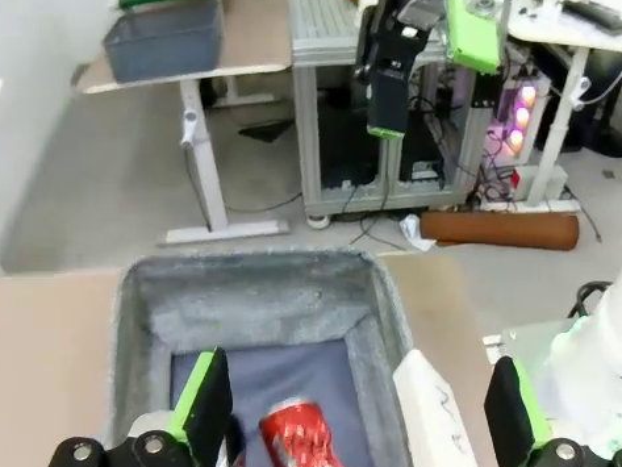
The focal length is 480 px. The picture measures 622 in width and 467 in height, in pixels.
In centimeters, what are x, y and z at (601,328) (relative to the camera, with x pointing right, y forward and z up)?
(27.6, 38.8, -8.8)

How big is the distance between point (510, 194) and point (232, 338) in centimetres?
149.0

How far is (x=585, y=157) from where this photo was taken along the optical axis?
6.231ft

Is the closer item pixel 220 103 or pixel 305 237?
pixel 305 237

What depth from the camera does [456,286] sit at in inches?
19.92

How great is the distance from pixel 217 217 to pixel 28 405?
43.87 inches

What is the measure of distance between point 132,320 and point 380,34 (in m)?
0.284

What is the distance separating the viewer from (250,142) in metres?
1.974

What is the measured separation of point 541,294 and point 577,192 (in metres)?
0.612

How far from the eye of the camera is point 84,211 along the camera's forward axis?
172.8 cm

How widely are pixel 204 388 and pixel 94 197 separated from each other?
1.873 m

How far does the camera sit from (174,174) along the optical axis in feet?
6.099

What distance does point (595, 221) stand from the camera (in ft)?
5.253

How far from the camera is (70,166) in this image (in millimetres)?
1962

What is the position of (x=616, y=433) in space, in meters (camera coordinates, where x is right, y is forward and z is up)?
(0.329, 0.408, -0.214)

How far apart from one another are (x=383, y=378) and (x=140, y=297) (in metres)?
0.215

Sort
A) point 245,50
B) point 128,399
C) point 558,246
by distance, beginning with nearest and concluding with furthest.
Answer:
point 128,399 → point 245,50 → point 558,246

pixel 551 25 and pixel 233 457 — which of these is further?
pixel 551 25

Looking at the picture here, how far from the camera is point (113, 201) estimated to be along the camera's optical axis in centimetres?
176.1

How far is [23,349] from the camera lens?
45.8cm

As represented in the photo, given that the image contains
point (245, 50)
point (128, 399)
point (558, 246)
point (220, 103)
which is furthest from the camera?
point (220, 103)

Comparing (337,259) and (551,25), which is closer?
(337,259)

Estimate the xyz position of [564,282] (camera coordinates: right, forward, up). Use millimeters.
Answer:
(834, 1409, -155)
